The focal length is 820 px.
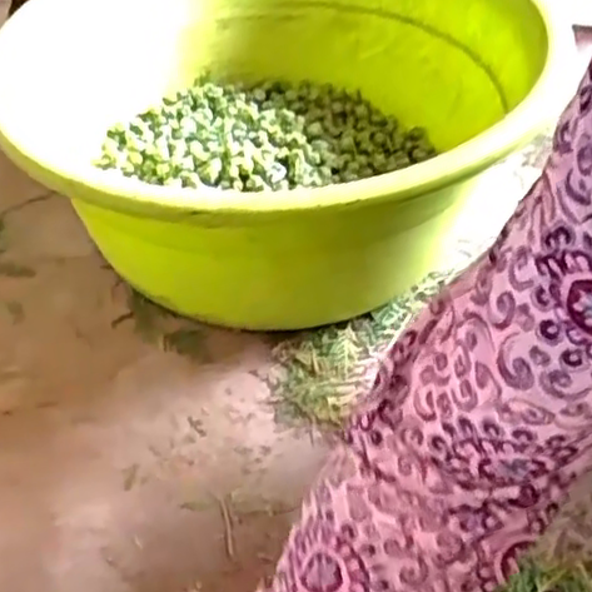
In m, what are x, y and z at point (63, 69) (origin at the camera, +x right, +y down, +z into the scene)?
(-0.227, -0.220, 0.800)

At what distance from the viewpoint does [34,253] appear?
789 mm

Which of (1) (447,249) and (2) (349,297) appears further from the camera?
(1) (447,249)

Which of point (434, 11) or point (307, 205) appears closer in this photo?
point (307, 205)

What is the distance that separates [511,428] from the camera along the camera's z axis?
0.284 metres

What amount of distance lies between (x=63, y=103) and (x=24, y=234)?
0.139 meters

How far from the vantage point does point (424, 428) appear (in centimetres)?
30.8

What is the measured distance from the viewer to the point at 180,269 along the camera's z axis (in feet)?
2.058

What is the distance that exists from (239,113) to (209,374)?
28.8 cm

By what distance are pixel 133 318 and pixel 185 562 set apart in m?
0.230

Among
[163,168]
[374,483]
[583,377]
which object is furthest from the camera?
[163,168]

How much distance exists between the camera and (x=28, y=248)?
793mm

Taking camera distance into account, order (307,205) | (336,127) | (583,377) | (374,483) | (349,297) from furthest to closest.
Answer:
(336,127) > (349,297) > (307,205) > (374,483) > (583,377)

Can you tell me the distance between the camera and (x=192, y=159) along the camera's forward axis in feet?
2.467

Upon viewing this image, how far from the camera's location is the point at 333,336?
2.271 ft

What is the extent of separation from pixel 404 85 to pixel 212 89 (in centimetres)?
19.8

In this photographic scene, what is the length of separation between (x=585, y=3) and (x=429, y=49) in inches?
7.30

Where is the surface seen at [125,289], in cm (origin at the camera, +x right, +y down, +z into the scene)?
(-15.1, -0.5, 71.9)

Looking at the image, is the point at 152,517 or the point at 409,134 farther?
the point at 409,134

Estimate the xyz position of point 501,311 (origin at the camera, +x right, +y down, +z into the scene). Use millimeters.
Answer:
(68, 5, 279)

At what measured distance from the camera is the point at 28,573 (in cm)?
54.7

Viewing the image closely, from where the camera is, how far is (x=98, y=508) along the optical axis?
1.908 feet

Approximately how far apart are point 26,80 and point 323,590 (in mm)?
624
